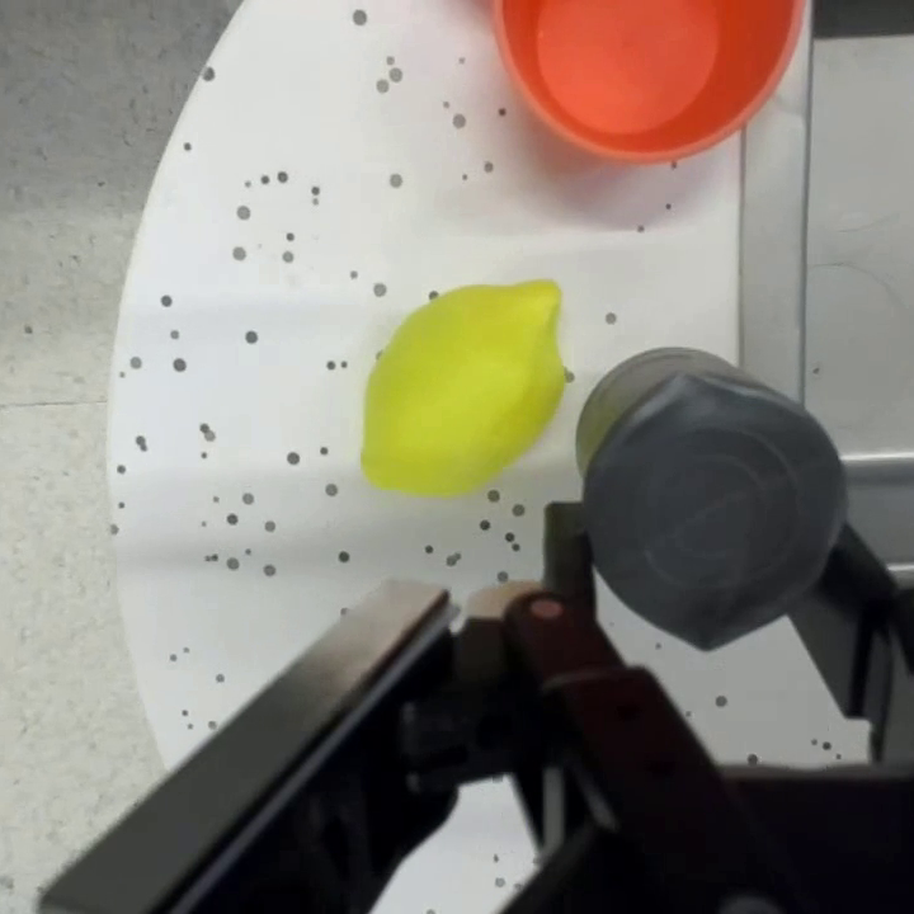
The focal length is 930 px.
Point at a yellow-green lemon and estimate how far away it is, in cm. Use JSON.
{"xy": [465, 387], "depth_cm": 20.0}
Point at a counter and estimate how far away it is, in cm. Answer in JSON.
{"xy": [304, 330], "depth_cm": 23.0}
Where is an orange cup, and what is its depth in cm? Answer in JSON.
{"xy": [636, 62], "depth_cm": 21.2}
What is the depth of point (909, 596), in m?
0.130
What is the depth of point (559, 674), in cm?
10.5
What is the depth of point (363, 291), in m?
0.228
